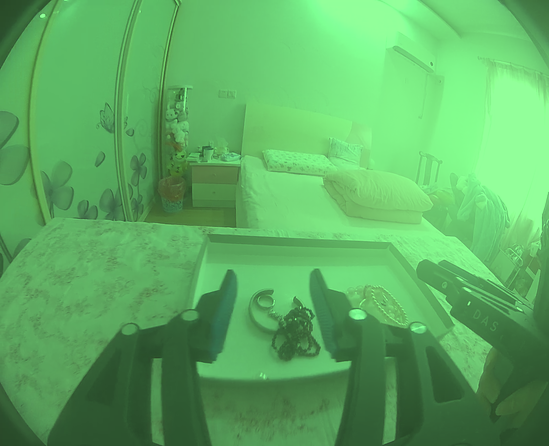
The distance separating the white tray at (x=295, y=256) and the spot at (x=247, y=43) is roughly 2.22 m.
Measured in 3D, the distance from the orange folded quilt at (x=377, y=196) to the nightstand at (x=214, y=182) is 1.37 m.
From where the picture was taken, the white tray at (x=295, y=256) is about 0.32 m away.
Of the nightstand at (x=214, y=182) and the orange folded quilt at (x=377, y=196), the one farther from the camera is the nightstand.
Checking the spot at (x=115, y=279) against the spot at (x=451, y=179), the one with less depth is the spot at (x=115, y=279).
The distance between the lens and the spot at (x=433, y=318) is 0.22 m.
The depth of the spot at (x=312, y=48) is 1.63 m.
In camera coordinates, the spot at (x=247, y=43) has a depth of 1.52 m.
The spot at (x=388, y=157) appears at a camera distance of 2.41 m.
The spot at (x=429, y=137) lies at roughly 2.30 m from the camera.
